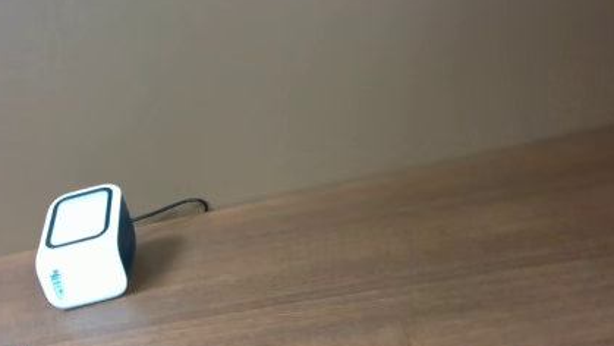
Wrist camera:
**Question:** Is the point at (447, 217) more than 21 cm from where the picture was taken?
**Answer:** Yes.

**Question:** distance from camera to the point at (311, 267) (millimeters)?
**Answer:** Its depth is about 462 mm.

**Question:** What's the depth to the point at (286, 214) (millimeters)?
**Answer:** It's 575 mm away.

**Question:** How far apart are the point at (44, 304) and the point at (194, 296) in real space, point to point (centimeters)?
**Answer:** Straight line: 18.6 cm.

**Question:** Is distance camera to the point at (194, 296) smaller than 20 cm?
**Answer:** No.

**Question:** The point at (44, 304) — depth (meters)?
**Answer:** The point at (44, 304) sits about 0.492 m away.

